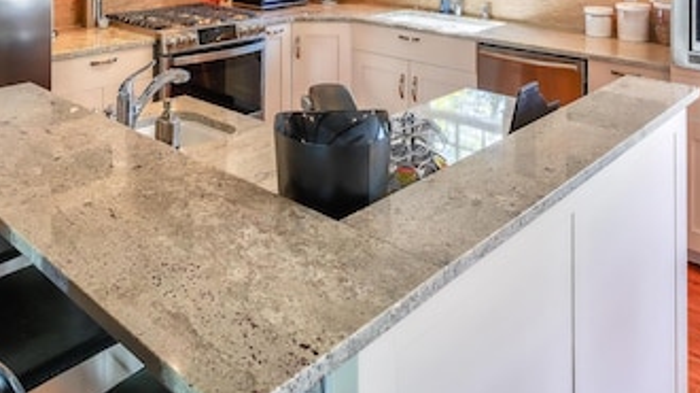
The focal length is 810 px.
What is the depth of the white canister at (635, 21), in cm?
419.5
